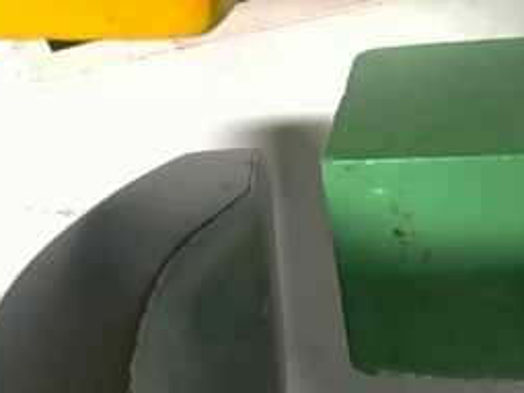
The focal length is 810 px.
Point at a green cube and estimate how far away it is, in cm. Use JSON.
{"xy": [479, 157], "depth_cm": 10.4}
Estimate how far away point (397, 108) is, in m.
0.119
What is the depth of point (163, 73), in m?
0.153
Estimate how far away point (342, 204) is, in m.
0.113
